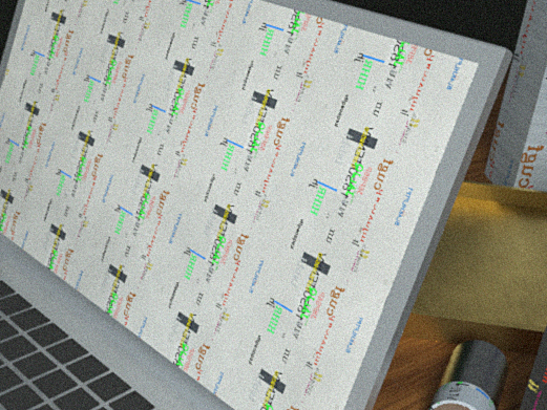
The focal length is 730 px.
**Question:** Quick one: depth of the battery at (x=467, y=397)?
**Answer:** ~36.3 centimetres

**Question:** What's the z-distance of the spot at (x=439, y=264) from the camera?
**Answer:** ~55.0 centimetres

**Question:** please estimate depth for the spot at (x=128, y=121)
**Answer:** ~41.9 centimetres

